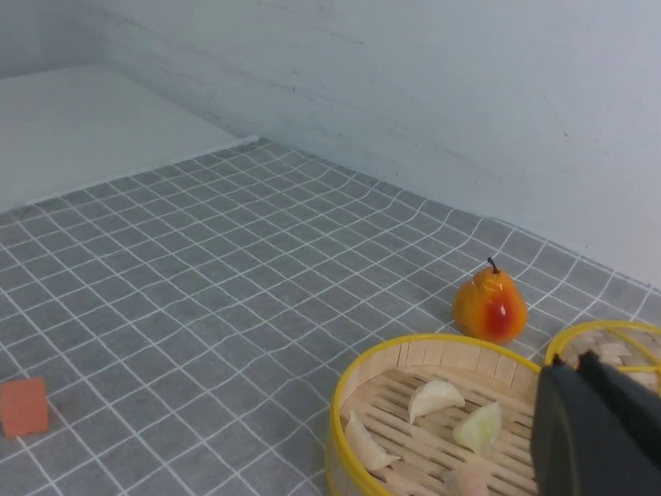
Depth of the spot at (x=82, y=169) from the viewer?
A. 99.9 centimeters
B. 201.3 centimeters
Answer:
A. 99.9 centimeters
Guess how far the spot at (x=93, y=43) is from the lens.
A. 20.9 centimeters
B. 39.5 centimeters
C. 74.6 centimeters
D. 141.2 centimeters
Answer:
D. 141.2 centimeters
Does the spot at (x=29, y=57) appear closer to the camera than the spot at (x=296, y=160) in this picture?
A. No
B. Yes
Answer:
A. No
